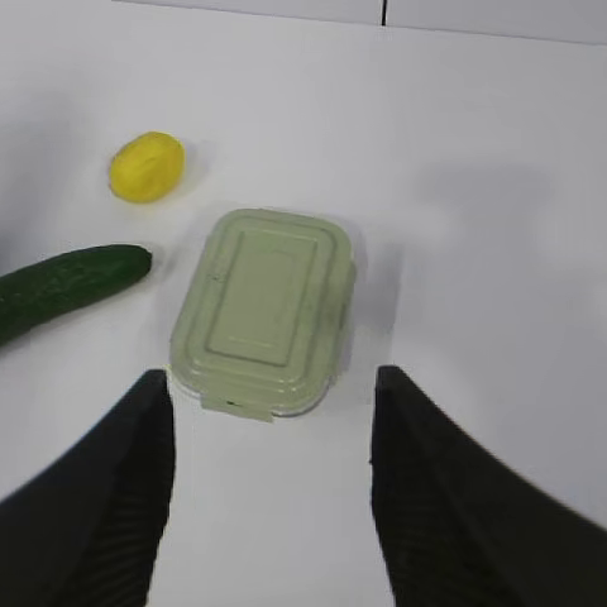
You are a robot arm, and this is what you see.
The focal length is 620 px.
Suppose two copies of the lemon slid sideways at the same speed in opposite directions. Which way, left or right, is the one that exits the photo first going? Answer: Left.
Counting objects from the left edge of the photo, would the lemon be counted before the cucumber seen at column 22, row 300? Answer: No.
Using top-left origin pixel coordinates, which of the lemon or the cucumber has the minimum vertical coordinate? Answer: The lemon.
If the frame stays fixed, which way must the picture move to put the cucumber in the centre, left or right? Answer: Right.
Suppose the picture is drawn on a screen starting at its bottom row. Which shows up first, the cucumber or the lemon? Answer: The cucumber.
